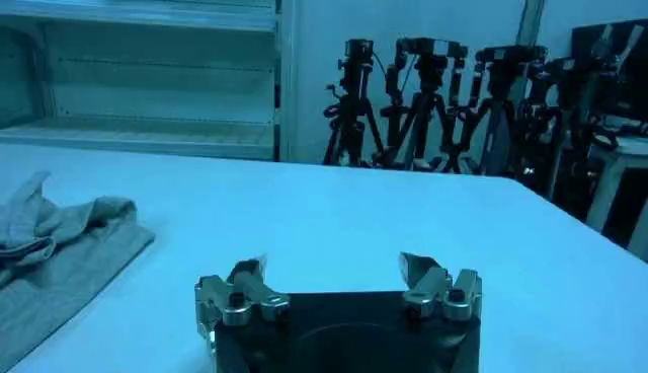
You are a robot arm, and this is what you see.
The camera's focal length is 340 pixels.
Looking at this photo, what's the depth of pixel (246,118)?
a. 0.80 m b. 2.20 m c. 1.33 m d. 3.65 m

c

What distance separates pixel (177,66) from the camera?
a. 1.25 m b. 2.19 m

a

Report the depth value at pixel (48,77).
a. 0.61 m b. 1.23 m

b

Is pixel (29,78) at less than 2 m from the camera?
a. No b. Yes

b

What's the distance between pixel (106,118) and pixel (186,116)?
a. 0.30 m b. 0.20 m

a

